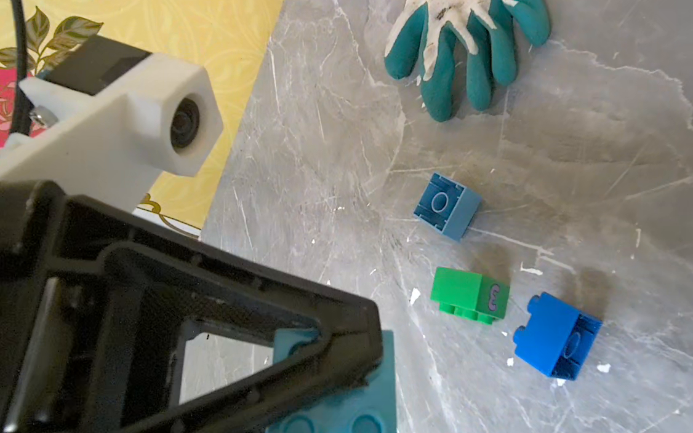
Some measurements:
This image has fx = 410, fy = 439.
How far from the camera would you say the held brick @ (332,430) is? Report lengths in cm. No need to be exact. 10
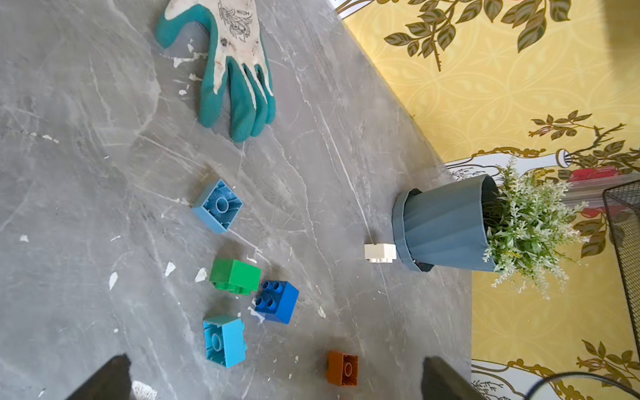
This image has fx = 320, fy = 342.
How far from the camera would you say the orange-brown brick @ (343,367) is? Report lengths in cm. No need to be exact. 36
